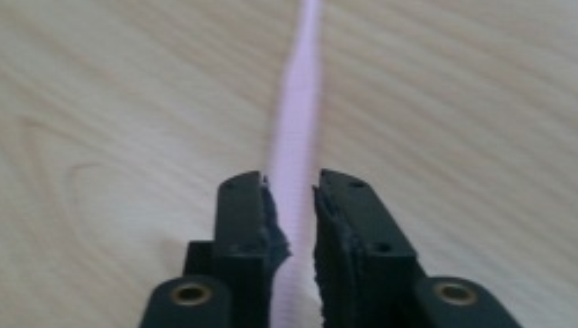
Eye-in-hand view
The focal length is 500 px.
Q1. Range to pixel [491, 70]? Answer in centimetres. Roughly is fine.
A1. 18 centimetres

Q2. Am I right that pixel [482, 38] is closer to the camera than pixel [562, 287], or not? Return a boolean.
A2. false

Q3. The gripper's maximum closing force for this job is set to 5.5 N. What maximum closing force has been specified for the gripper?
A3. The specified maximum closing force is 5.5 N.

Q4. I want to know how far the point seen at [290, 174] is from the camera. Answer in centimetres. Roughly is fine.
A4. 16 centimetres

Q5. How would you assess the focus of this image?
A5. The image is soft and somewhat blurred, particularly in the background.

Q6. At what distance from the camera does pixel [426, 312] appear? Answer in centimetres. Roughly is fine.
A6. 7 centimetres

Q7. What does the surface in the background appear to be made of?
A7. Wood or wood-effect laminate

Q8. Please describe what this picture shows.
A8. A black two-fingered gripper is positioned over a long, narrow, pale pink strip that lies on a light surface with a wood-grain pattern.

